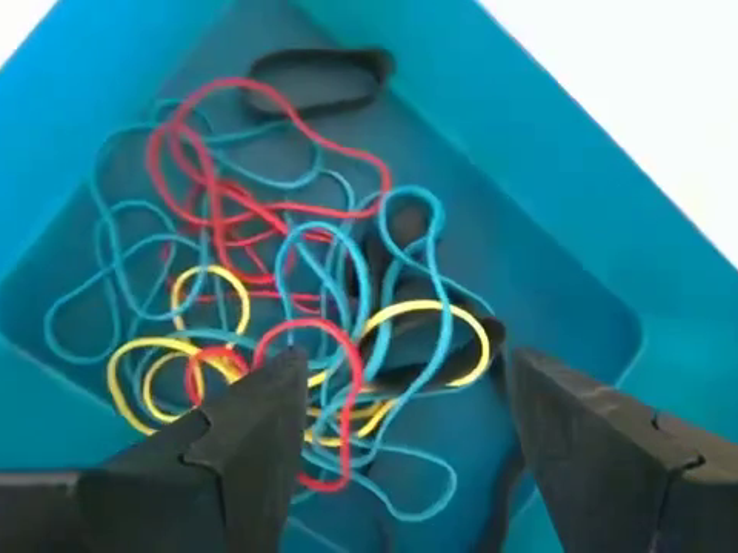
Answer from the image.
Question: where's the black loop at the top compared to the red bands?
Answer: the black loop is next to the red bands, just behind them towards the top of the photo.

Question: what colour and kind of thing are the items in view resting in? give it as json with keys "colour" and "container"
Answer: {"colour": "blue", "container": "bin"}

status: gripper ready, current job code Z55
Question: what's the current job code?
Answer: the current job code is Z55.

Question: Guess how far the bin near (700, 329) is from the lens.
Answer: 205 mm

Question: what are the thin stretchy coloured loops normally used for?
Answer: holding things together in a bundle

